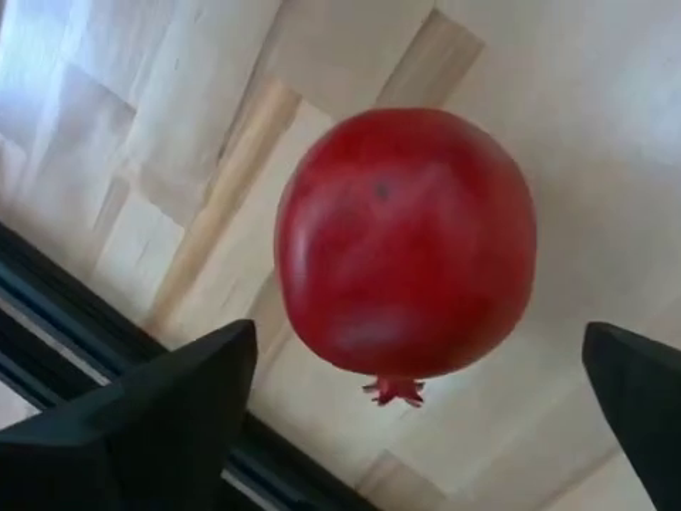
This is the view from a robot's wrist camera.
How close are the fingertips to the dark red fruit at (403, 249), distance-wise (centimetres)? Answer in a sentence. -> The distance from the fingertips to the dark red fruit at (403, 249) is 2.2 centimetres.
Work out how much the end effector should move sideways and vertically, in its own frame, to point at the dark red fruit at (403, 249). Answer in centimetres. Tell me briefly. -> Go 0.5 centimetres to the left and 2.1 centimetres up.
